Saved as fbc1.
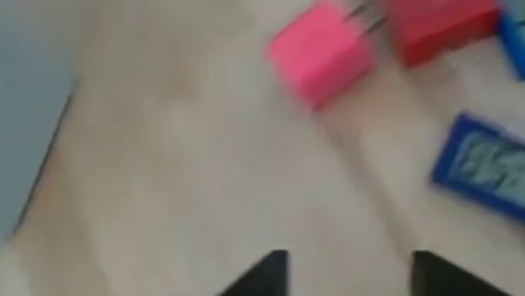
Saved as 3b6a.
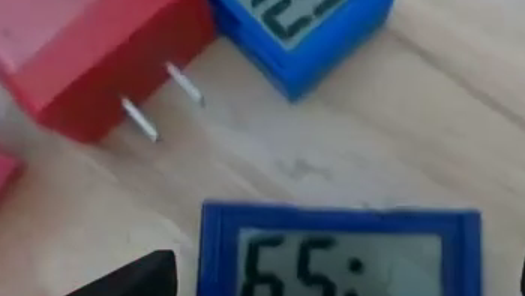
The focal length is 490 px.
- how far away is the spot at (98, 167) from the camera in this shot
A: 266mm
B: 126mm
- B: 126mm
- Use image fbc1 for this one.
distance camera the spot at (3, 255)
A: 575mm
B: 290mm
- B: 290mm
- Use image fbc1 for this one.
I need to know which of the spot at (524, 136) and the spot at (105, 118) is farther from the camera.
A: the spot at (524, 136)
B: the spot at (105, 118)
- B: the spot at (105, 118)
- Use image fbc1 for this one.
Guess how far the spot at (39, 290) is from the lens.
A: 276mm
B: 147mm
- A: 276mm
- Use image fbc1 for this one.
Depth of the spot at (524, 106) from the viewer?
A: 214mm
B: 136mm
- A: 214mm
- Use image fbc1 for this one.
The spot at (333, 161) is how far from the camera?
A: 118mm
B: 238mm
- B: 238mm
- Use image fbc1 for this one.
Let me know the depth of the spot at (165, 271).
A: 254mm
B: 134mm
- A: 254mm
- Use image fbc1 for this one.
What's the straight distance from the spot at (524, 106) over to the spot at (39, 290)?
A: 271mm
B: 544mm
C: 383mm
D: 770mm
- A: 271mm
